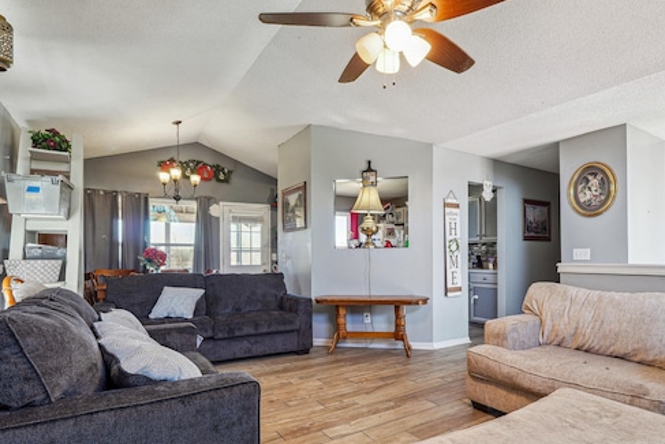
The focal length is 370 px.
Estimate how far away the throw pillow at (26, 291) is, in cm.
247.1
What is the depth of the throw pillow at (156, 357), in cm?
133.3
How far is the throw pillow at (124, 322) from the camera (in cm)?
209.2
